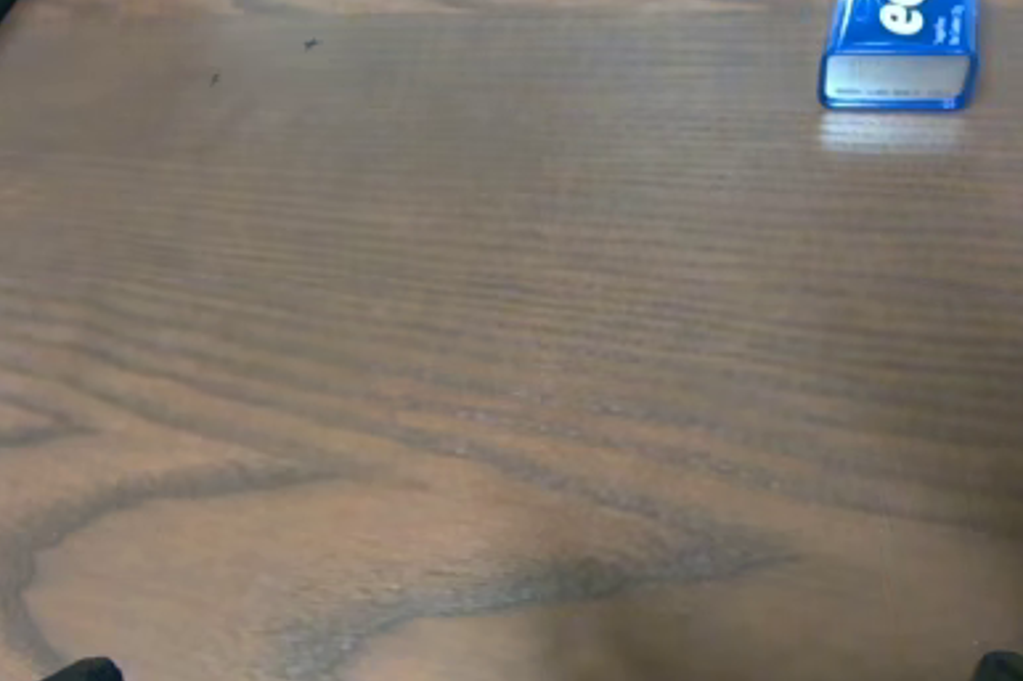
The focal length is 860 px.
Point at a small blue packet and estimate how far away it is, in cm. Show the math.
Location: (902, 35)
Edge pixels: (836, 25), (976, 25)
Size in pixels = 976 − 836 = 140 px
Actual size ≈ 3.5 cm
Depth = focal length × actual size ÷ size in pixels = 860 × 3.5 ÷ 140 = 21.5 cm
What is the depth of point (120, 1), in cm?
35.4
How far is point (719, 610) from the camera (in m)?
0.183
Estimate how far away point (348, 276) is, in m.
0.252
